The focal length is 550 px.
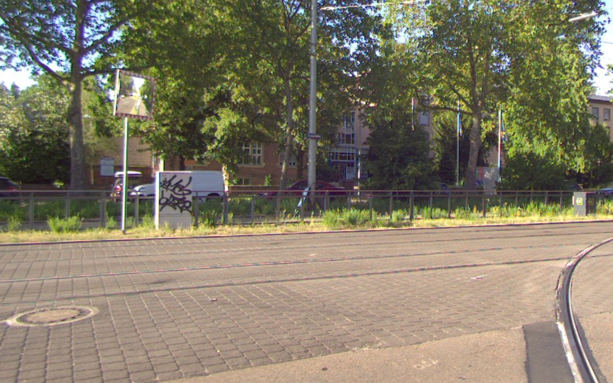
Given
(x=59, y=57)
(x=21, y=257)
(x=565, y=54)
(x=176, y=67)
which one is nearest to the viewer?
(x=21, y=257)

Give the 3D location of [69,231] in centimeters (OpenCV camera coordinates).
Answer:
(-471, 76, 1179)

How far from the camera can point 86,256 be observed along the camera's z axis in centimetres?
884

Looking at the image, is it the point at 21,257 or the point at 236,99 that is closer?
the point at 21,257

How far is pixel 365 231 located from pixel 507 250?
3679mm

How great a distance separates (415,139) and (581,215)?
37.1 ft

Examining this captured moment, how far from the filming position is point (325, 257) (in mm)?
8667

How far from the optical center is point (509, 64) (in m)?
27.6

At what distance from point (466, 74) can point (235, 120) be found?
52.2 ft

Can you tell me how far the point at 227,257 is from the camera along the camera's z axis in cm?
903

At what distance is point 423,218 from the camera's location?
49.2 ft

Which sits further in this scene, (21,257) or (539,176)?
(539,176)

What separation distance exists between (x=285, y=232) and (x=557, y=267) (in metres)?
5.85

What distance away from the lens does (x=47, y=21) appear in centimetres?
2604

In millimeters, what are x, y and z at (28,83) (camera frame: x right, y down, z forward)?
(-19476, -7405, 41497)

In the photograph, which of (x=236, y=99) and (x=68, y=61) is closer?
(x=68, y=61)

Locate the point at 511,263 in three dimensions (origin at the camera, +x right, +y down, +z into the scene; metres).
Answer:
(3.08, 1.04, 8.05)

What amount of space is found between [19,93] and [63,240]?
3355cm

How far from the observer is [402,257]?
873 centimetres

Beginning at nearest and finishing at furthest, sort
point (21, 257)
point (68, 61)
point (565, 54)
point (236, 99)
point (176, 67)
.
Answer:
point (21, 257) → point (68, 61) → point (176, 67) → point (236, 99) → point (565, 54)

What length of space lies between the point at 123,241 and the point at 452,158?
60.8 metres

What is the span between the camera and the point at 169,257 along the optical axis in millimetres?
8749

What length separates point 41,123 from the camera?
38090 mm
